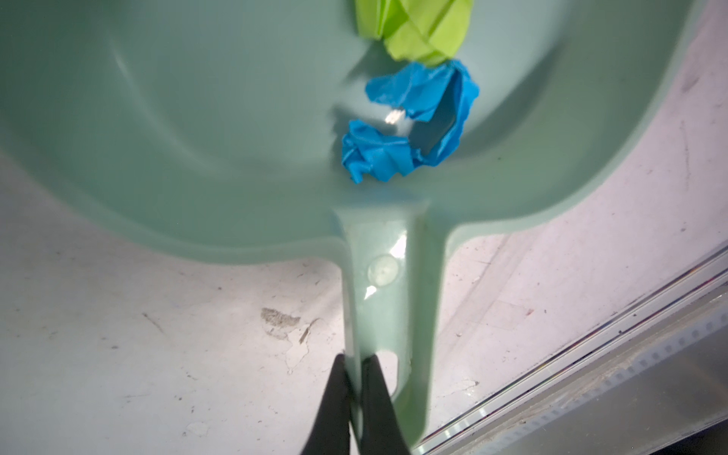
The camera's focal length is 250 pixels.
| lens-to-pixel column 179, row 313 distance | 4.3 in |
| range pixel column 584, row 99 to pixel column 179, row 313 | 6.4 in |
| pixel column 584, row 99 z-depth | 3.0 in |
| distance from camera to pixel column 436, row 173 | 3.4 in |
| range pixel column 436, row 173 to pixel column 360, row 286 | 1.7 in |
